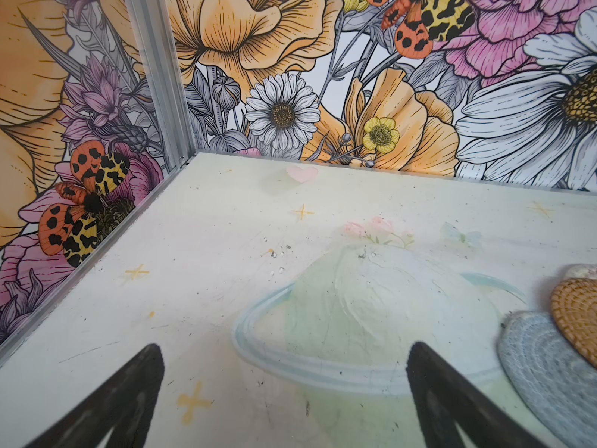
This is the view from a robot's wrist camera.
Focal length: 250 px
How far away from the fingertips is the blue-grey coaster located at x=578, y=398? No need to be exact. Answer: The fingertips are 23cm from the blue-grey coaster located at x=578, y=398.
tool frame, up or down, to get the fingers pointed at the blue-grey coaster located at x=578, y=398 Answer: For pointing at the blue-grey coaster located at x=578, y=398, the required vertical shift in the gripper frame is down.
